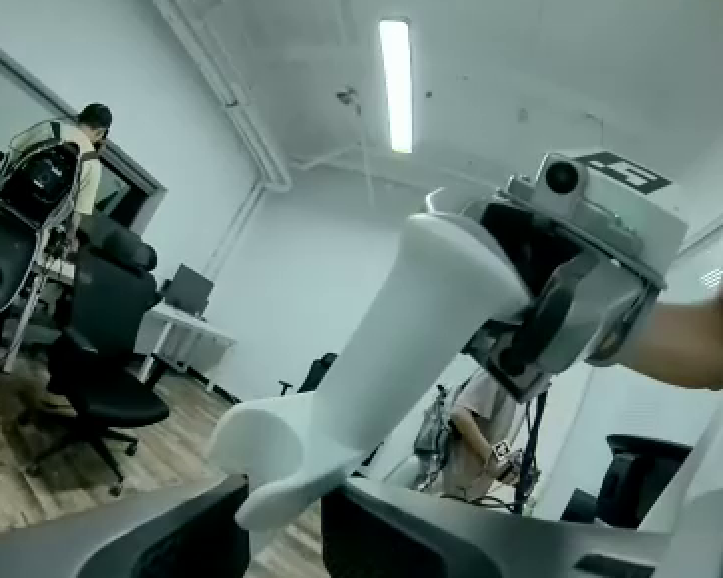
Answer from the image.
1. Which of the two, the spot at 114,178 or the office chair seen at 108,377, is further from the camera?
the spot at 114,178
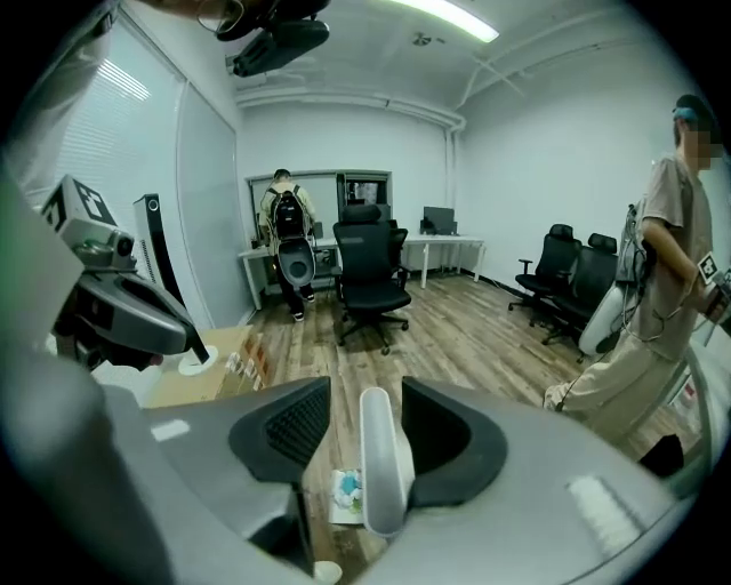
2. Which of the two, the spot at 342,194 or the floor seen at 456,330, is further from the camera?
the spot at 342,194
